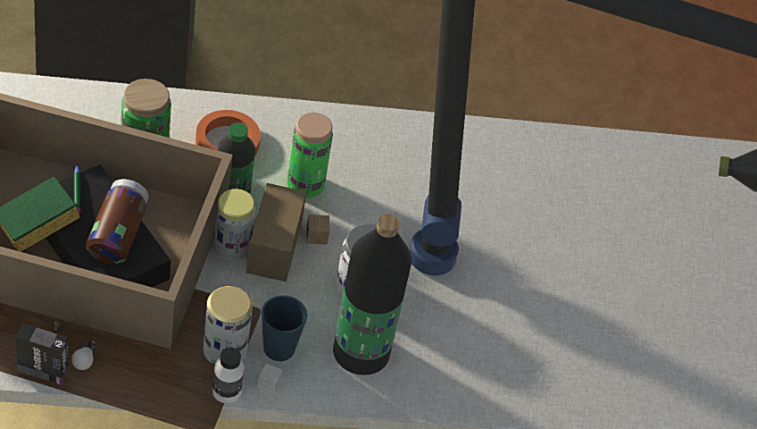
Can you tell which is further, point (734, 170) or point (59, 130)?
point (59, 130)

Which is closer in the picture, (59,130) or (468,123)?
(59,130)

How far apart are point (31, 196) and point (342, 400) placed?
1.854ft

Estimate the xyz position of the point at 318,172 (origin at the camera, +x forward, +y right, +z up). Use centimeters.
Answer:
(282.7, -9.6, 6.6)

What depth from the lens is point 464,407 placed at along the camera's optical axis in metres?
2.655

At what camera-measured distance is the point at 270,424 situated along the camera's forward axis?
369.0 cm

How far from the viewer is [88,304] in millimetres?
2616

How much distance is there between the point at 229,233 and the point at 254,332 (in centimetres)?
15.8

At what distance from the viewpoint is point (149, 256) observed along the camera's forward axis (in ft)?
8.835

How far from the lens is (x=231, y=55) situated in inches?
171.63

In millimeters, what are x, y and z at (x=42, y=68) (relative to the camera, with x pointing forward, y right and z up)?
(3902, -741, 322)

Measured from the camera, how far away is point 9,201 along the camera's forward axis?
278.8cm

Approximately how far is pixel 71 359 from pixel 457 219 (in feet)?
2.046

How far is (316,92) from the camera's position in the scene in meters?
4.317

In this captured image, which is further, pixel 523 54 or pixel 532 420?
pixel 523 54

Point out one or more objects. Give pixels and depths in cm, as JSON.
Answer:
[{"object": "jar", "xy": [233, 224], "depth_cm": 270.1}, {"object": "bottle", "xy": [240, 155], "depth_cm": 277.6}]

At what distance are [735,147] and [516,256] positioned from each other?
492mm

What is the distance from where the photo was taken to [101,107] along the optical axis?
2.944 metres
